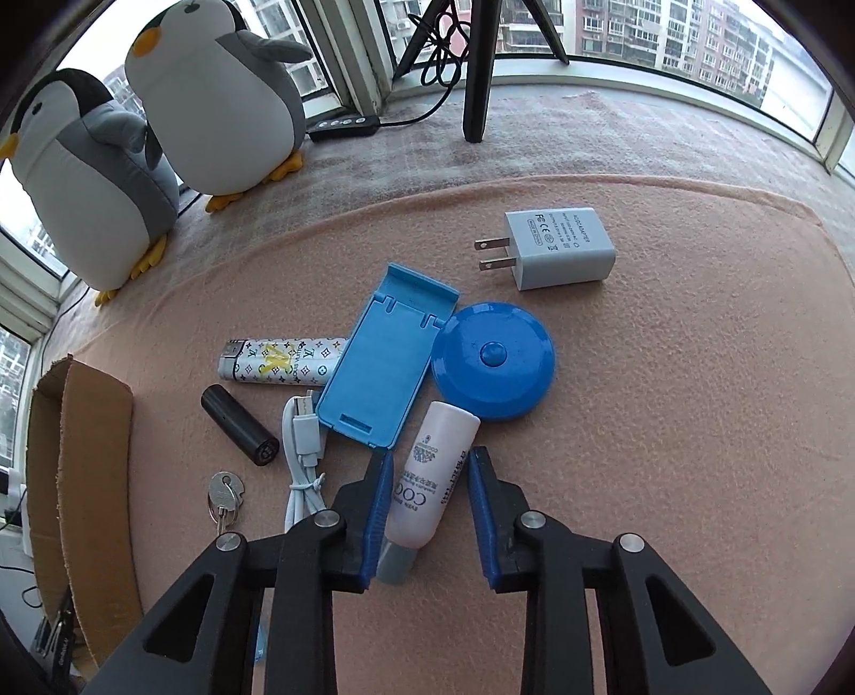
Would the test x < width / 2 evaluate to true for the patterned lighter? yes
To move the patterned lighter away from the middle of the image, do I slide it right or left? left
